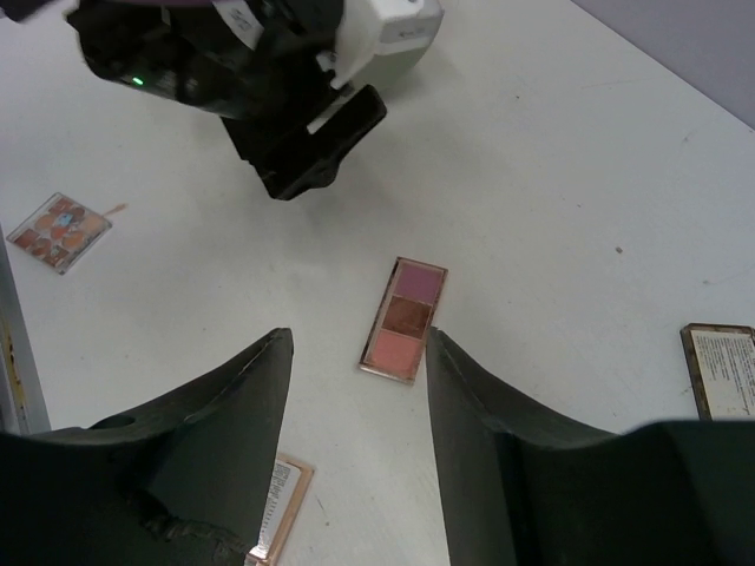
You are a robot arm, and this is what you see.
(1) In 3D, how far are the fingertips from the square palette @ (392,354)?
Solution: 221 mm
